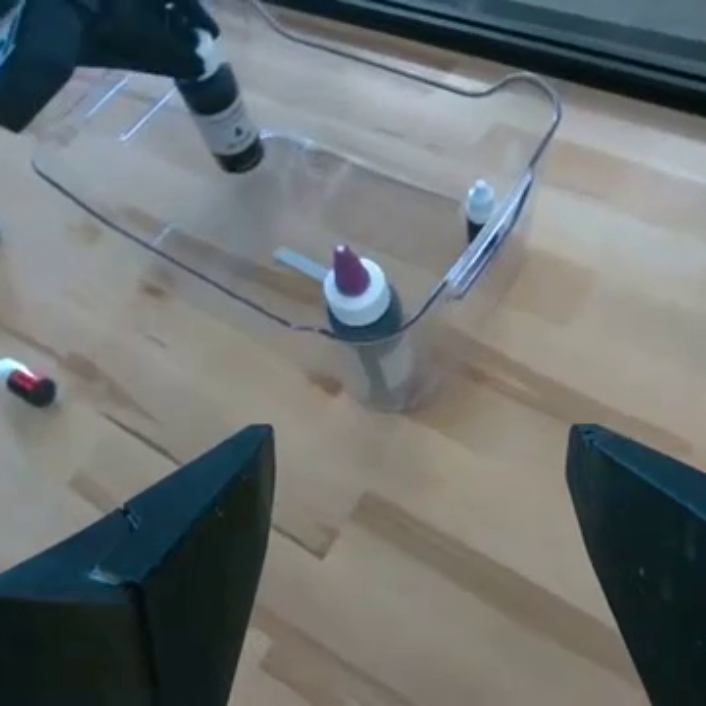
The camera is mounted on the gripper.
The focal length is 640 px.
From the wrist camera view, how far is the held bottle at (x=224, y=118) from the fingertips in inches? 13.7in
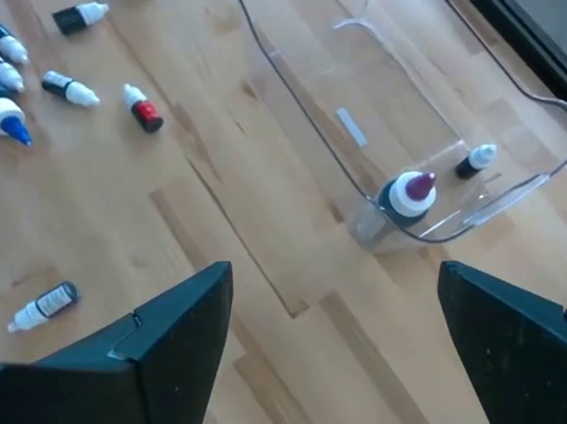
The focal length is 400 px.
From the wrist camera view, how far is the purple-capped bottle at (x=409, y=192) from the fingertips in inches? 6.1in
